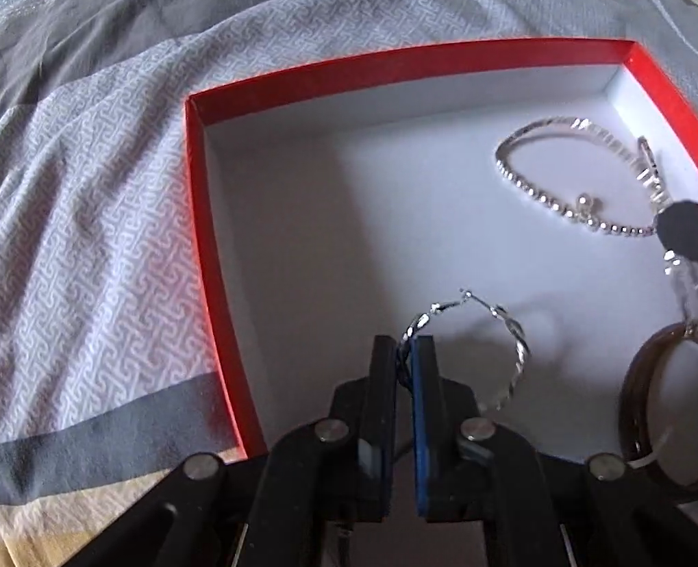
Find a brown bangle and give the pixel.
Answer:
[685,413]

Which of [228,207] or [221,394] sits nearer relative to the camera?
[221,394]

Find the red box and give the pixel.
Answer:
(205,215)

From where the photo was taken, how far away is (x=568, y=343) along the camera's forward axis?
13.5cm

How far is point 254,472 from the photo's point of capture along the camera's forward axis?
0.077m

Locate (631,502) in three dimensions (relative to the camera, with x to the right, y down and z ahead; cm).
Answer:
(4.7, 4.0, 5.4)

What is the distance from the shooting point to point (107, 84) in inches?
6.96

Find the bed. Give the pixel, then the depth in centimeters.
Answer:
(68, 119), 16.9 centimeters

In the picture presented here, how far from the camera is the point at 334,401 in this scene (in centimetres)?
9.8

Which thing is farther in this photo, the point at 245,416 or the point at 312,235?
the point at 312,235

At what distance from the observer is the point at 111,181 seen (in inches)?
6.05

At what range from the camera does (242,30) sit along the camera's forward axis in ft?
0.588

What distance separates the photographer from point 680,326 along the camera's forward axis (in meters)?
0.134

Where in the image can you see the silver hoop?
[483,345]

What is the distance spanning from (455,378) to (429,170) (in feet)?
0.262

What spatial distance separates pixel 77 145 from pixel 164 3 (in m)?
0.119

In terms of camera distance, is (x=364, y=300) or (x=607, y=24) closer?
(x=364, y=300)

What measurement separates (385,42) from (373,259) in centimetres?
11.8

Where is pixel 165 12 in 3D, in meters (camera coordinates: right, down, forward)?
(-0.119, -0.159, 0.200)

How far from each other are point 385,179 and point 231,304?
0.076 metres

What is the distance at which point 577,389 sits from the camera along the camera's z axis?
0.423 feet
